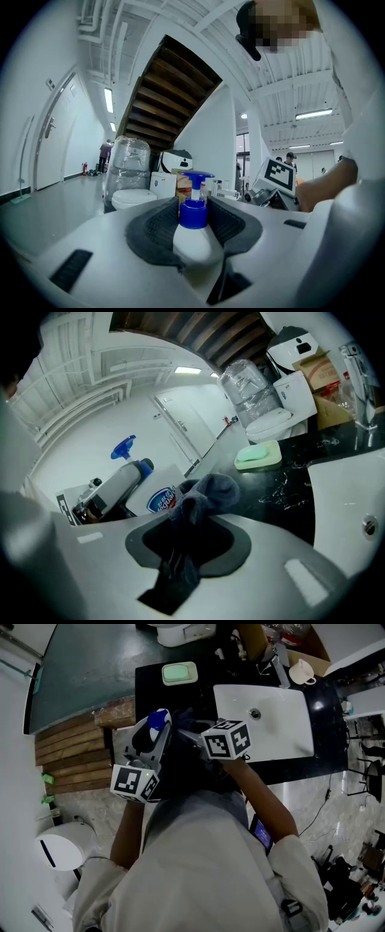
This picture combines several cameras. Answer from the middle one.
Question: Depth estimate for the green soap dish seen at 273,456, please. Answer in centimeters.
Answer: Its depth is about 16.4 cm.

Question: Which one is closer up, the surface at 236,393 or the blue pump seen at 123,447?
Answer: Closer: the blue pump seen at 123,447

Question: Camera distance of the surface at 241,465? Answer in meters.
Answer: It's roughly 0.223 m from the lens.

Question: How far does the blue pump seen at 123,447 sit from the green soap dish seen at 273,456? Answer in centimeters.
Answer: It's about 28.0 cm.

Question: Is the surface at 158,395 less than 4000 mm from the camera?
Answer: yes

